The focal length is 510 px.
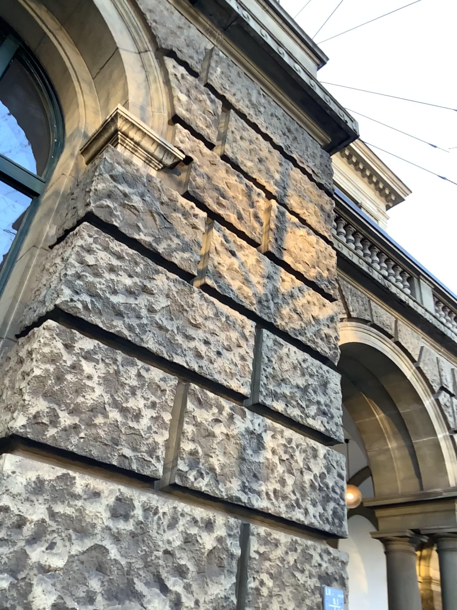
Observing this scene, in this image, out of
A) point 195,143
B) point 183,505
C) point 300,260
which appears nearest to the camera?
point 183,505

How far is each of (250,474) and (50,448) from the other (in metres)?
0.97

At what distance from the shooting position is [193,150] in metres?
3.01

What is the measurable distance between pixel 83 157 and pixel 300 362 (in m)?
1.67

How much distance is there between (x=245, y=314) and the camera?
2766 mm

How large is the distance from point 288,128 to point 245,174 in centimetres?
94

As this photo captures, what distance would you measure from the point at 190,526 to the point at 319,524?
2.87 ft

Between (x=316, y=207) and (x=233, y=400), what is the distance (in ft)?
6.32

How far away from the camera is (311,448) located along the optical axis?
273cm

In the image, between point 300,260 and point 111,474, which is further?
point 300,260

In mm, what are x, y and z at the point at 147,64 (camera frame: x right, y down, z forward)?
(-483, -1414, 3051)

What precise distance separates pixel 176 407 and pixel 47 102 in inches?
86.6

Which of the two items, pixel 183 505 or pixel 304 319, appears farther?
pixel 304 319

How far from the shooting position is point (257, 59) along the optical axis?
3.96 metres

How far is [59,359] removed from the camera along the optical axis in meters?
1.90

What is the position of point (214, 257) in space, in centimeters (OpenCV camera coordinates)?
(-7, -23, 278)

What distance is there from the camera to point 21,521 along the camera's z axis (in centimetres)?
158

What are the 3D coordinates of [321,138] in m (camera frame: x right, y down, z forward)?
(0.80, -1.37, 4.33)

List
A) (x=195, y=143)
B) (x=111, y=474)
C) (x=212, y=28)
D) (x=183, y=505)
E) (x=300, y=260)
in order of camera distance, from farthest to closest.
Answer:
(x=212, y=28)
(x=300, y=260)
(x=195, y=143)
(x=183, y=505)
(x=111, y=474)

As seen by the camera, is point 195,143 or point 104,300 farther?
point 195,143

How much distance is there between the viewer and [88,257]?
2170mm

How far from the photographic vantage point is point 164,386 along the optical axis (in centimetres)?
219

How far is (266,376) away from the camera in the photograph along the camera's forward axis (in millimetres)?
2695
